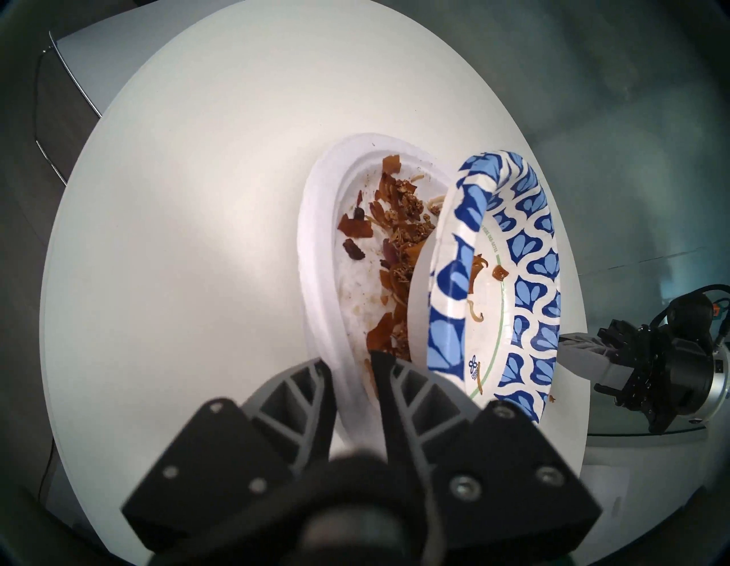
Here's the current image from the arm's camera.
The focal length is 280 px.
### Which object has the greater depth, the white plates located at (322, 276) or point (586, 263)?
point (586, 263)

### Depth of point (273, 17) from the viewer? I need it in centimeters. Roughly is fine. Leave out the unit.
18

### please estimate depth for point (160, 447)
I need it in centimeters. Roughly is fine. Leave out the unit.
10

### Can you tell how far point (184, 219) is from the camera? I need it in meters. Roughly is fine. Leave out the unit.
0.13

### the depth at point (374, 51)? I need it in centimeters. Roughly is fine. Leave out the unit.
26

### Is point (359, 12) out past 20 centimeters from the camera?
Yes.

